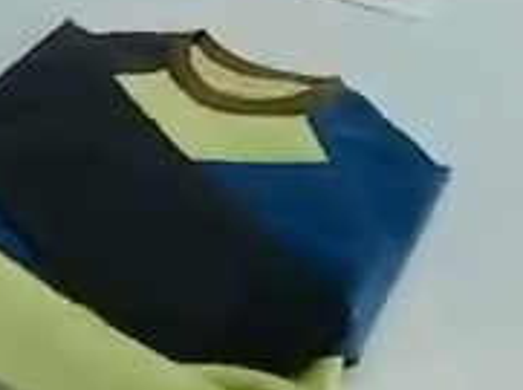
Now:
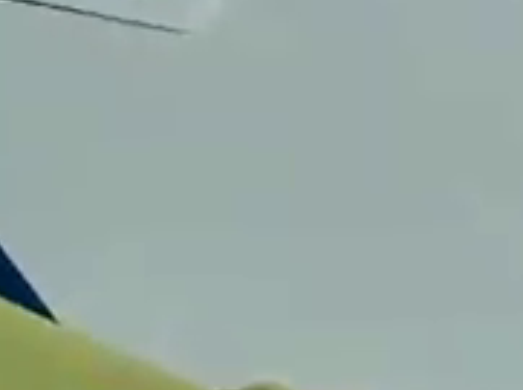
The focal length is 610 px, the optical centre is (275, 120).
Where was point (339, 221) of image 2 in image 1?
[492, 102]
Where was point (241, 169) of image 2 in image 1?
[453, 80]
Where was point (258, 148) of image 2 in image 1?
[459, 74]
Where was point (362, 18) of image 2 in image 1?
[500, 28]
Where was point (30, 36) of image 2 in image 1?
[341, 15]
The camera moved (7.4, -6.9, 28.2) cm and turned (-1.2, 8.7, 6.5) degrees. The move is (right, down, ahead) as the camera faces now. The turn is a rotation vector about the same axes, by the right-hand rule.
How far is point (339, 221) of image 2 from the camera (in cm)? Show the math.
In image 1: (492, 102)
Lens distortion: too large to triangulate
Depth ≈ 18.2 cm
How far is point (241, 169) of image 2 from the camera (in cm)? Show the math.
In image 1: (453, 80)
Lens distortion: small
Without the rotation = (453, 80) rotated by (1.2, -8.7, -6.5) degrees = (350, 54)
Shift in y = 54 − 169 = -115 px
Pixels from centre = 54 − 120 = -66 px
Depth = (focal length × move down − pixels from centre × move ahead) / shift = (610 × (-6.9) − (-66) × 28.2) / (-115) = (-4209 − (-1861.2)) / (-115) = -2347.8 / (-115) = 20.4 cm
